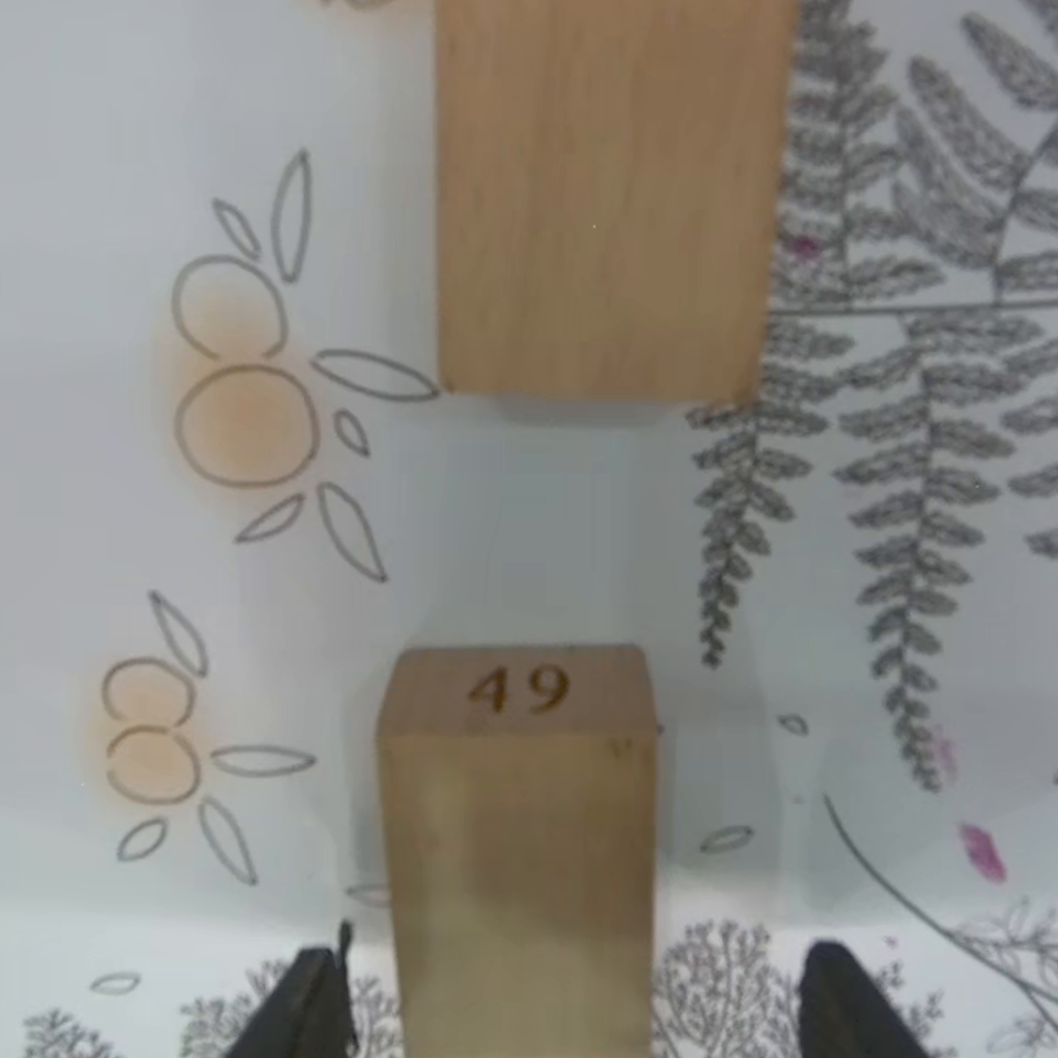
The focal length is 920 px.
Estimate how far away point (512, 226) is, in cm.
6.7
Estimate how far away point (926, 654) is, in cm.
9.4
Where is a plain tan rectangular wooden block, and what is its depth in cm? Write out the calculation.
Location: (523, 728)
Endpoints: (398, 967), (651, 967)
Apparent size = 651 − 398 = 253 px
Real size ≈ 2.4 cm
Distance from the camera = focal length × real size / apparent size = 920 × 2.4 / 253 = 8.7 cm
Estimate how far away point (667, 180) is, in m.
0.066
